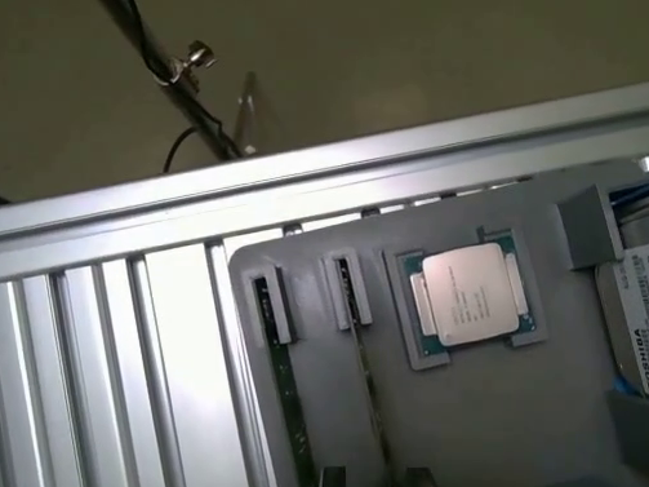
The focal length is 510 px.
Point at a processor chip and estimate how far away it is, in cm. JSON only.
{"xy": [469, 287], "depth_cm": 23.0}
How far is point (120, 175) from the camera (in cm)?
114.2
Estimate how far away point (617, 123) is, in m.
0.259
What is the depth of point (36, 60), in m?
1.180
